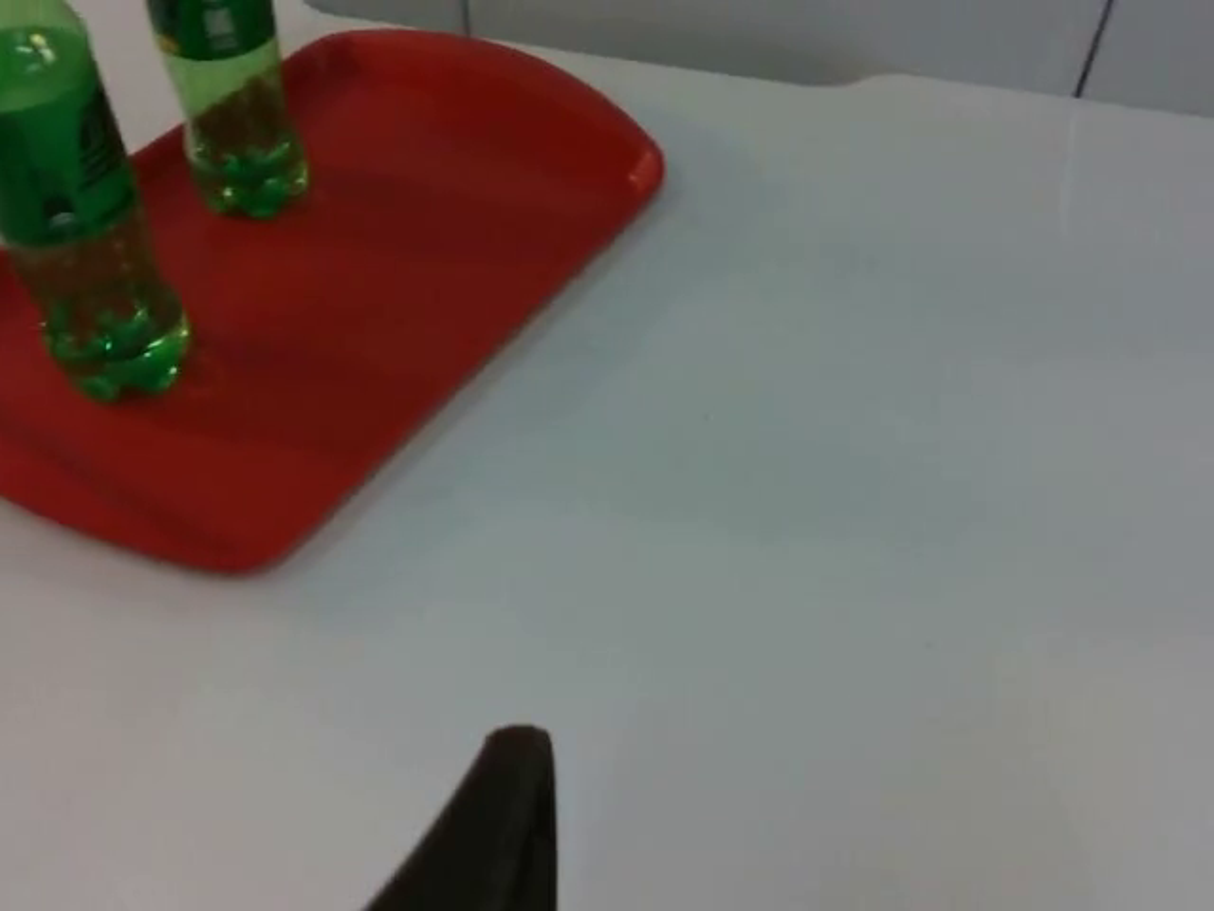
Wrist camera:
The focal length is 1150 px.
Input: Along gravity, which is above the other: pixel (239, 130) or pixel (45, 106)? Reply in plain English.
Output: Of pixel (239, 130) and pixel (45, 106), pixel (45, 106) is higher.
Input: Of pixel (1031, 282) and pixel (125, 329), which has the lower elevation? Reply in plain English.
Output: The one that's lower is pixel (1031, 282).
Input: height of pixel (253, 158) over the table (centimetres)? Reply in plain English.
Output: Pixel (253, 158) is 3.8 centimeters above the table.
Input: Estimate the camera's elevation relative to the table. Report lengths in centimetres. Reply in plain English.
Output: The camera is 39.0 centimeters above the table.
